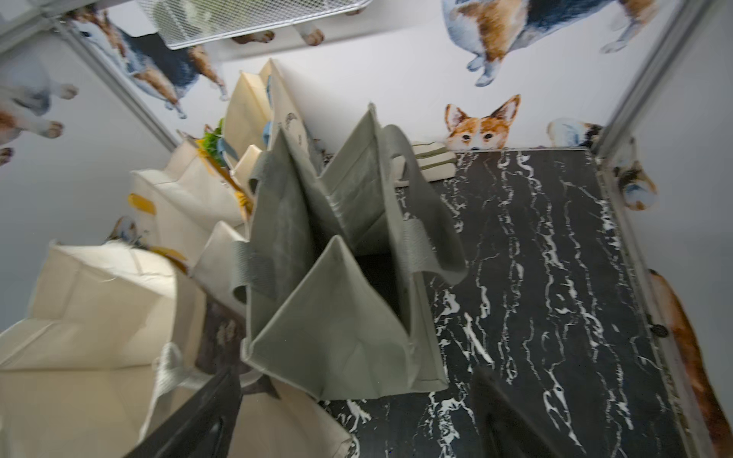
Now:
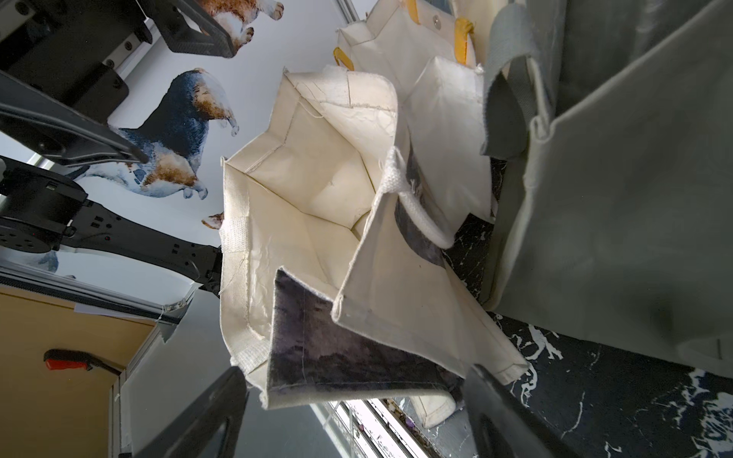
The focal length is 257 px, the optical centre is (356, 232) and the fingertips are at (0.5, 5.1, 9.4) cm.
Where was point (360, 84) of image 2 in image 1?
[146, 259]
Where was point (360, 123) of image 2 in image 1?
[157, 285]
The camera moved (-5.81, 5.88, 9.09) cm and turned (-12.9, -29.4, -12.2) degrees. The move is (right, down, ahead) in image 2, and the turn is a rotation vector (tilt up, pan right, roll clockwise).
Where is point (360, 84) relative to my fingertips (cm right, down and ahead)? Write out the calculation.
Same point in image 1: (146, 259)
Lens distortion: small, but non-square pixels can throw off triangulation
Depth ≈ 24.7 cm
Right of the camera ≈ 0.4 cm
Down from the camera ≈ -13.3 cm
From the fingertips = (right, down, depth) - fingertips = (0.4, -13.3, 24.7) - (0.5, 5.1, 9.4) = (-0.1, -18.4, 15.3) cm
Is that point where the fingertips would close? no
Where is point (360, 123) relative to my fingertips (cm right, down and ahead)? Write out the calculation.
Same point in image 1: (157, 285)
Lens distortion: small, but non-square pixels can throw off triangulation
Depth ≈ 27.8 cm
Right of the camera ≈ 0.4 cm
Down from the camera ≈ -11.0 cm
From the fingertips = (right, down, depth) - fingertips = (0.4, -11.0, 27.8) - (0.5, 5.1, 9.4) = (-0.1, -16.1, 18.4) cm
Is that point where the fingertips would close? no
